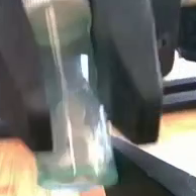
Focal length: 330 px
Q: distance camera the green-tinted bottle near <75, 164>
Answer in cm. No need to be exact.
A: 9 cm
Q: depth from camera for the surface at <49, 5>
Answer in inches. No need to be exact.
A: 4 in
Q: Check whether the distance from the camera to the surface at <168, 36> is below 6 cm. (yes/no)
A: no
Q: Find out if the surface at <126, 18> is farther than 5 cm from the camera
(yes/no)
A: yes
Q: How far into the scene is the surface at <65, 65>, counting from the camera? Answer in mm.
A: 94 mm
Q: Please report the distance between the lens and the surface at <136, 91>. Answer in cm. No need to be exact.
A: 8 cm
